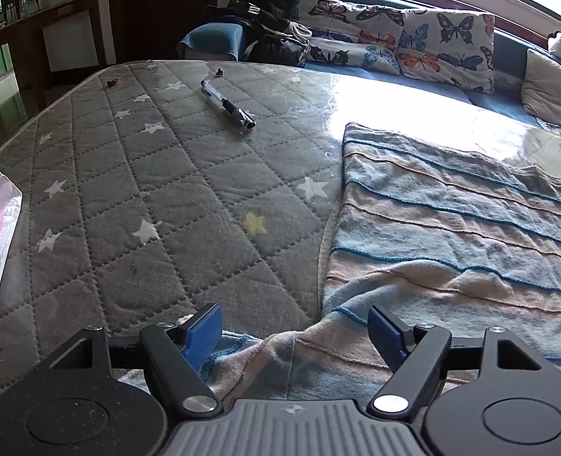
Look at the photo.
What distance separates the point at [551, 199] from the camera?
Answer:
271 mm.
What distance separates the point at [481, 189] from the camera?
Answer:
279 mm.
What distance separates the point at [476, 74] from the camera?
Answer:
1418 mm.
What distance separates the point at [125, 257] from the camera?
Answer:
207 mm.
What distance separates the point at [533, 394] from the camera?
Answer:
50 mm.
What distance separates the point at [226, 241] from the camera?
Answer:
220 mm.
